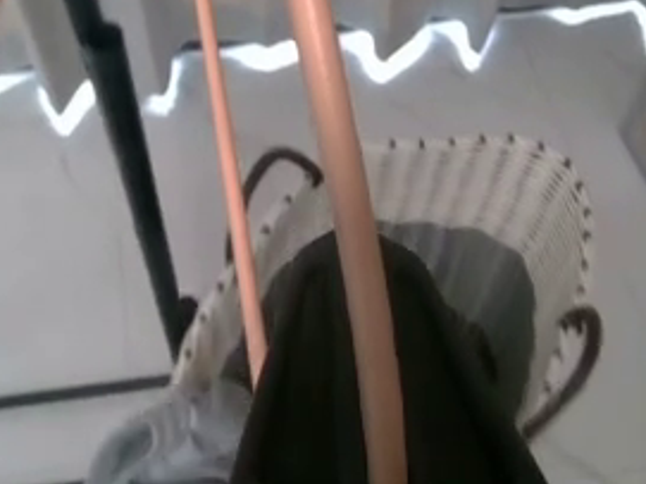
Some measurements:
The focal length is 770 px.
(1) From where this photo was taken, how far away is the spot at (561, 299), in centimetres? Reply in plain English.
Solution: In this image, the depth of the spot at (561, 299) is roughly 77.2 cm.
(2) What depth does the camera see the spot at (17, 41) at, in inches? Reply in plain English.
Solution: The camera is separated from the spot at (17, 41) by 52.2 in.
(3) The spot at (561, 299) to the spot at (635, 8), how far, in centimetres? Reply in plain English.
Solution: The straight-line distance between the spot at (561, 299) and the spot at (635, 8) is 97.2 cm.
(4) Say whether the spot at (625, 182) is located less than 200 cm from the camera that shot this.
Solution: yep
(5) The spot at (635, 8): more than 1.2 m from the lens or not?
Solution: yep
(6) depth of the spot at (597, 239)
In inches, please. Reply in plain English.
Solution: Measured from the camera, the spot at (597, 239) is 50.6 in away.
